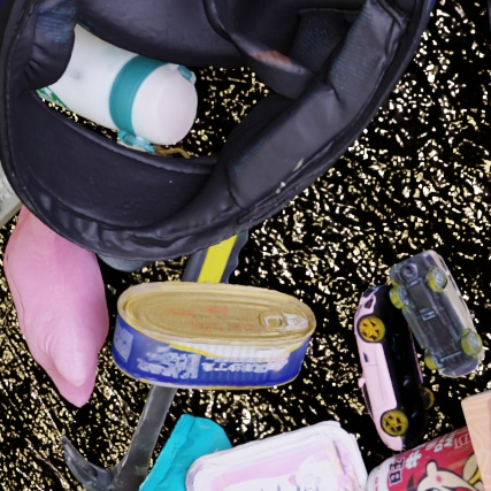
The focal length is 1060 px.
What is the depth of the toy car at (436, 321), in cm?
73.4
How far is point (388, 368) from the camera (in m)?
0.744
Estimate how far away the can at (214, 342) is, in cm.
78.9
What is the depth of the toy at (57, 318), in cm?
88.4
